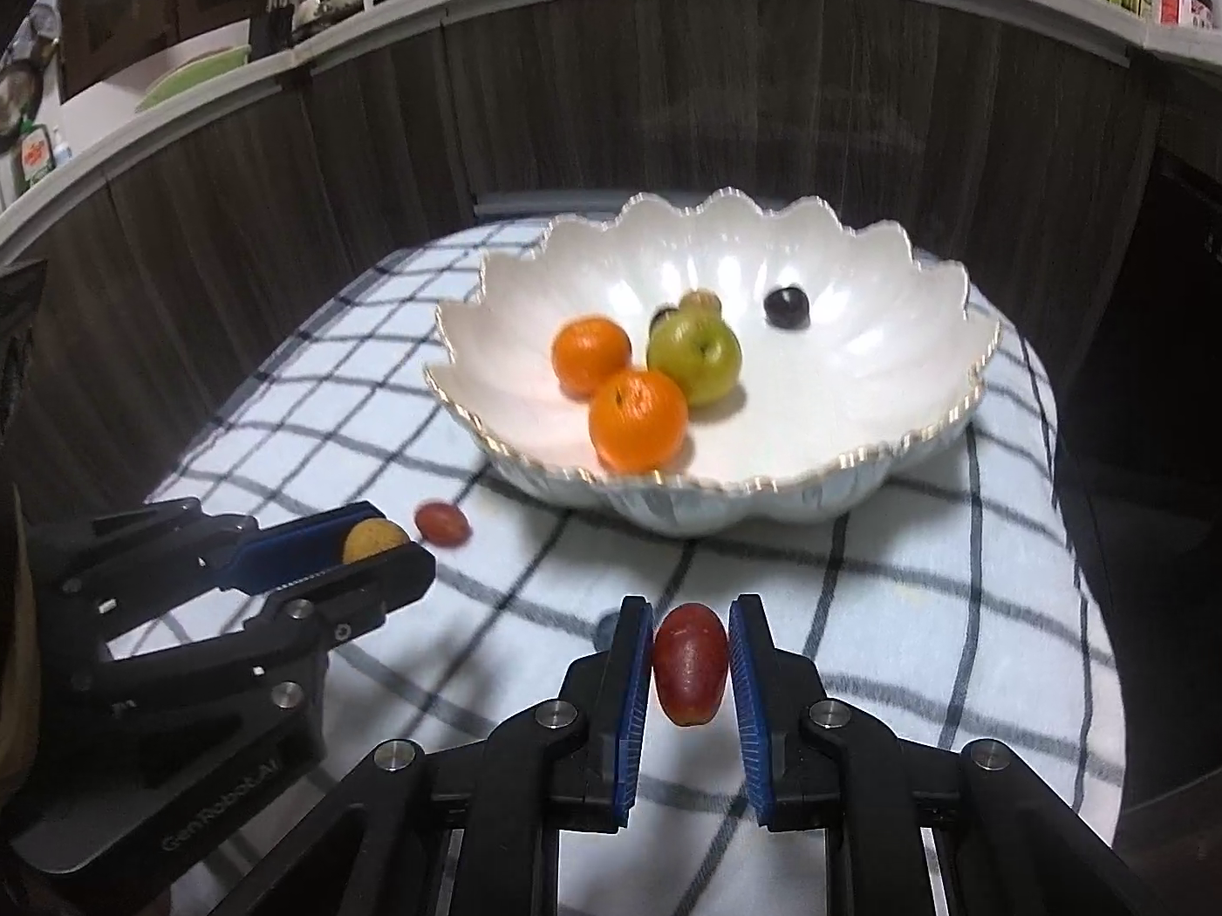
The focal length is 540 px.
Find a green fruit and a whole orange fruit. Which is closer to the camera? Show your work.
Green fruit: pixel (694, 348), depth ≈ 25.0 cm
Whole orange fruit: pixel (637, 423), depth ≈ 22.7 cm
Comparison: 22.7 < 25.0
Answer: whole orange fruit
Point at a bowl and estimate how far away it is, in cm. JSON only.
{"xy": [836, 404], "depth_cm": 28.0}
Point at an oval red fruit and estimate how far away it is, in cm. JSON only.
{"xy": [690, 656], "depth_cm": 11.0}
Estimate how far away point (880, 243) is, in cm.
30.9
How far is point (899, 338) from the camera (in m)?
0.289
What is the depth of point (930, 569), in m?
0.206
